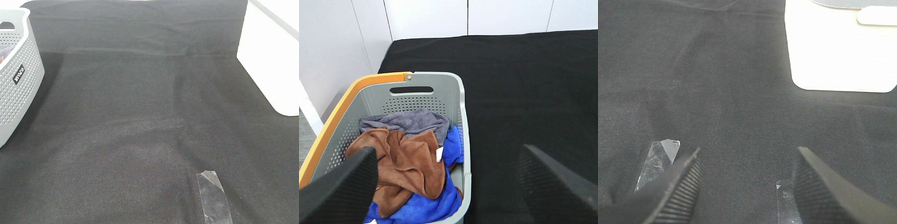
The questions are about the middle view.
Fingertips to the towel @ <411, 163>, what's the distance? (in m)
0.375

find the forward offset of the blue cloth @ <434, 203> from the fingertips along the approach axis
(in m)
0.239

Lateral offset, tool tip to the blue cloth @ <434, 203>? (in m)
left: 0.021

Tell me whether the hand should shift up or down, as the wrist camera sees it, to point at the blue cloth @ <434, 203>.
down

